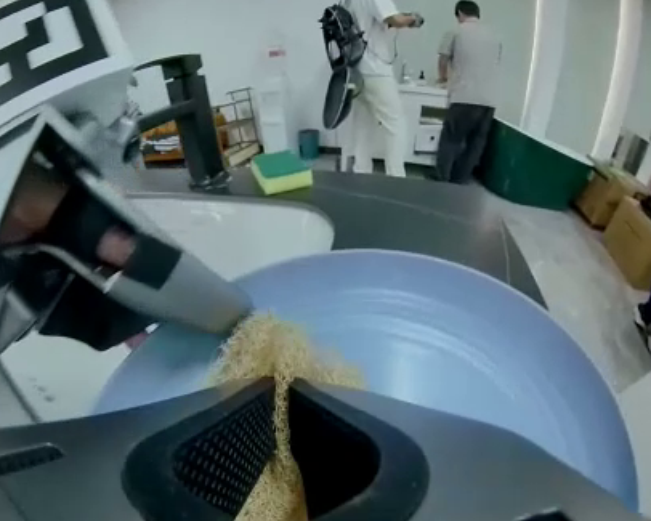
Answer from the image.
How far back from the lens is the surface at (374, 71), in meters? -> 1.295 meters
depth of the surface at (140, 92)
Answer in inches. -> 95.1 inches
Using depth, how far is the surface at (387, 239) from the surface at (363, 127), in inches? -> 72.5 inches
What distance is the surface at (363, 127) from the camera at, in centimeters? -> 175.5 centimeters
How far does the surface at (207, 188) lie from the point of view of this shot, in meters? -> 0.319 meters
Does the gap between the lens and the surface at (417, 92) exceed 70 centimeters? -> yes
